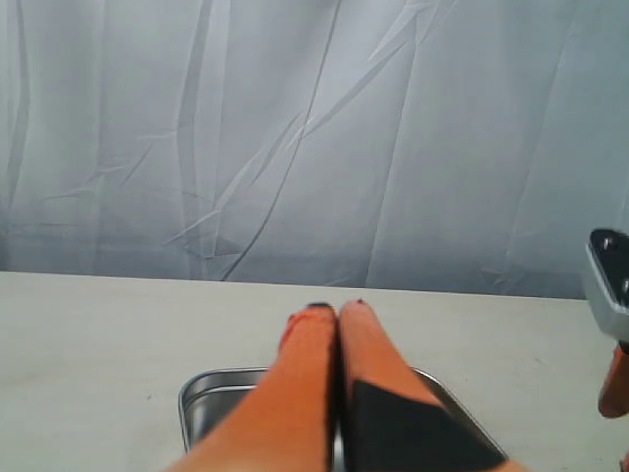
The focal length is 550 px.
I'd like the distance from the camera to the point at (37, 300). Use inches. Approximately 24.4 in.
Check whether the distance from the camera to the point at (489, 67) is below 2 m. yep
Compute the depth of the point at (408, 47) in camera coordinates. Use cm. Looks like 77.6 cm.
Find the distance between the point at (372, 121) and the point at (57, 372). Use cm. I get 52.0 cm.
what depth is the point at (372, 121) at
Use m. Somewhere near 0.810 m.
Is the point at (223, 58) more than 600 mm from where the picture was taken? yep
